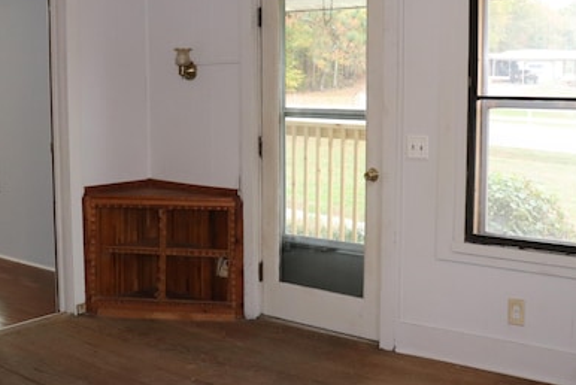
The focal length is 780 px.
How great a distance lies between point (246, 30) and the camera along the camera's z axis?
14.5 feet

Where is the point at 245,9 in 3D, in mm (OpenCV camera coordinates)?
(-243, -1045, 4414)

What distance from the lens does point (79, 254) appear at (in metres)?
4.63

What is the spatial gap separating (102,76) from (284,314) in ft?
5.84

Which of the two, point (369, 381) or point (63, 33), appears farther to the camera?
point (63, 33)

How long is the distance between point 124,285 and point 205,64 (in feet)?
4.79

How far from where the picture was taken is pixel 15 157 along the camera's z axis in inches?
221

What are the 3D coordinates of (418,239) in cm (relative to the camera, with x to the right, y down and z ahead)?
(66, 24, 402)

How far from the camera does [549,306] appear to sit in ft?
12.1

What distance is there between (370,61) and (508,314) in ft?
4.64

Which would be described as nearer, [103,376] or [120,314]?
[103,376]

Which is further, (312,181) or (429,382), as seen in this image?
(312,181)

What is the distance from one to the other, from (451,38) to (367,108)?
0.58 metres

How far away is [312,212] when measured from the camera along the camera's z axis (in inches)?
174

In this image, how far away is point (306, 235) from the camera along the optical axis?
4.47m

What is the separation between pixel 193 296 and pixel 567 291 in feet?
7.21

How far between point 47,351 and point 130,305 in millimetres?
715

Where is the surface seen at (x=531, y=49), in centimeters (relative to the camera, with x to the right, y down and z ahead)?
(111, -65, 362)

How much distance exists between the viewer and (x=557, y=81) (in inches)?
141

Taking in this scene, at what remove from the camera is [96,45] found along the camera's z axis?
15.0 feet

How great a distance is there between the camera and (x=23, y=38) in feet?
17.7
